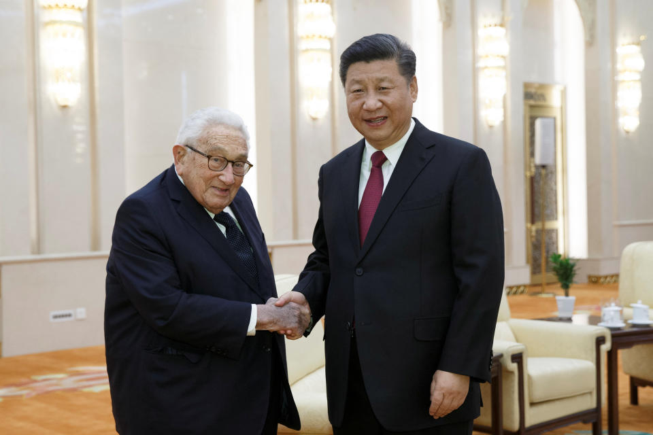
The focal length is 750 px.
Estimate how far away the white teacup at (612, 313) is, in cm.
474.2
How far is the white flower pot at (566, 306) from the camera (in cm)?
501.2
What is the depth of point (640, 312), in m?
4.852
